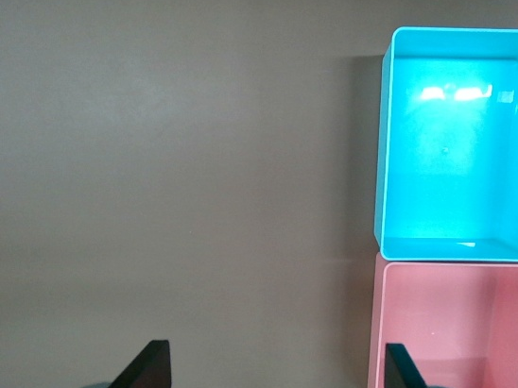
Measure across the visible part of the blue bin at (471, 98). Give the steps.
Actual size: about 32.3 cm
Opposite edges: (466, 260), (477, 30)
Apparent size = sqrt((477 - 466)^2 + (260 - 30)^2) = 230 px
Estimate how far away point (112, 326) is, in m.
0.66
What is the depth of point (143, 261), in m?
0.64
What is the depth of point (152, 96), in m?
0.59
